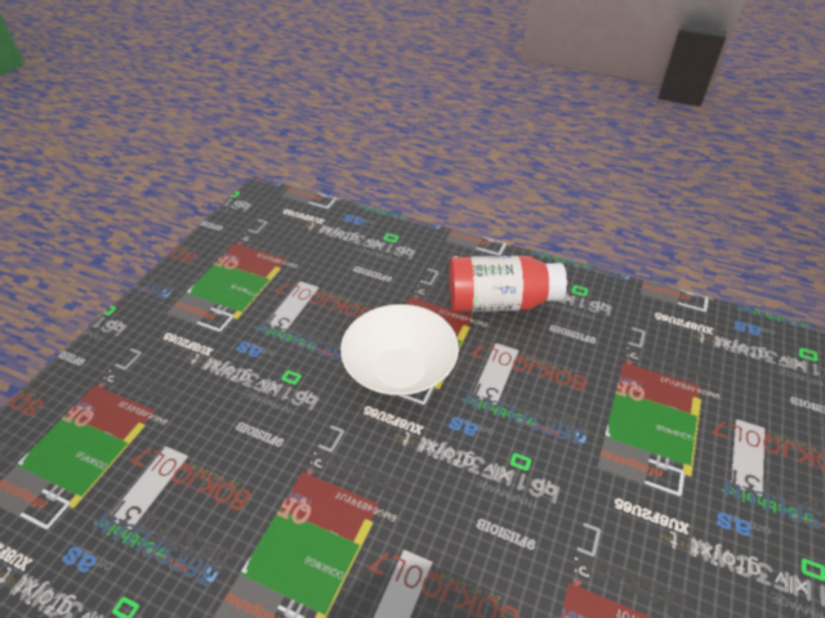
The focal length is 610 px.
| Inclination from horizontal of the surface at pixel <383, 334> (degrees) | 45 |
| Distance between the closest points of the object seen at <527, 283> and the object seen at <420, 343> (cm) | 2 |
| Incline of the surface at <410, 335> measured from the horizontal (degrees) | 44 |
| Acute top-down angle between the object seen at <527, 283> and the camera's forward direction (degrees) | 88 |
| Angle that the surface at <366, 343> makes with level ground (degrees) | 46 |
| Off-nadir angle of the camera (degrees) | 44 |
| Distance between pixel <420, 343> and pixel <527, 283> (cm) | 9 |
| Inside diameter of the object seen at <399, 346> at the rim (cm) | 8 |
